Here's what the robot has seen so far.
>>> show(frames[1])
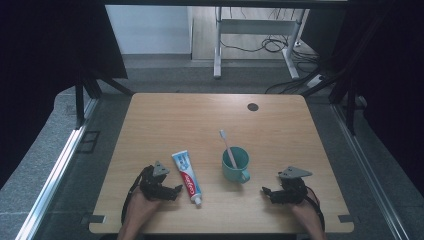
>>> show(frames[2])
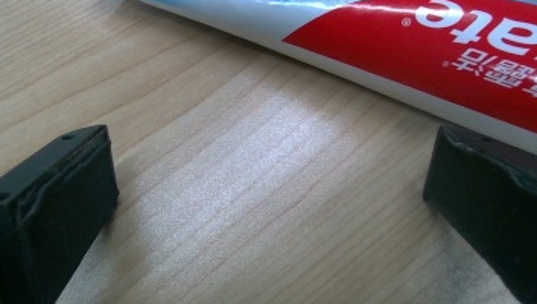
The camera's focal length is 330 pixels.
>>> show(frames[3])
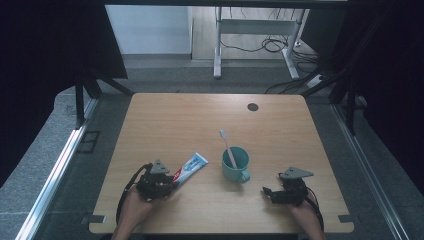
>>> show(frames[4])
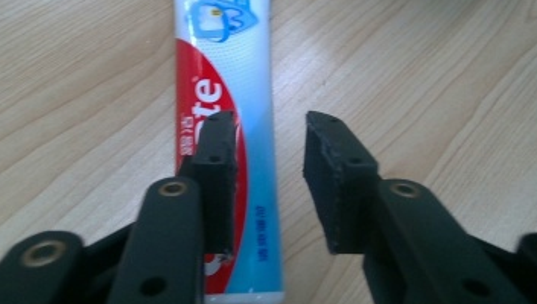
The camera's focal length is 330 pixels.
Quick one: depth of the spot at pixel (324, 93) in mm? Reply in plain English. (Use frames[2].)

The range from the camera to the spot at pixel (324, 93) is 114 millimeters.

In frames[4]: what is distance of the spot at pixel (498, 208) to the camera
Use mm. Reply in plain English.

The scene depth at the spot at pixel (498, 208) is 161 millimeters.

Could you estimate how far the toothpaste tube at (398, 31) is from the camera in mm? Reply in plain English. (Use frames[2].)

The toothpaste tube at (398, 31) has a depth from the camera of 91 millimeters.

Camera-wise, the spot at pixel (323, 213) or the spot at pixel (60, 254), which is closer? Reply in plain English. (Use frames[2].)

Comparing how far the spot at pixel (323, 213) and the spot at pixel (60, 254) are from the camera, the nearer is the spot at pixel (60, 254).

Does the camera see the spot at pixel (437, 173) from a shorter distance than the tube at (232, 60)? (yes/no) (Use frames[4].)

no

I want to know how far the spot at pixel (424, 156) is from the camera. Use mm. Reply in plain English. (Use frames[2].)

The spot at pixel (424, 156) has a depth from the camera of 108 millimeters.

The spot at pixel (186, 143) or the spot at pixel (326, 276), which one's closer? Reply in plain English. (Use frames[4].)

Comparing the spot at pixel (326, 276) with the spot at pixel (186, 143), the nearer to the camera is the spot at pixel (186, 143).

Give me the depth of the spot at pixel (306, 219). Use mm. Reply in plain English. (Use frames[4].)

The spot at pixel (306, 219) has a depth from the camera of 147 millimeters.

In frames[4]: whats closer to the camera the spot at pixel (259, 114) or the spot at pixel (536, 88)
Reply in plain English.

Between the spot at pixel (259, 114) and the spot at pixel (536, 88), the lens is nearest to the spot at pixel (259, 114).

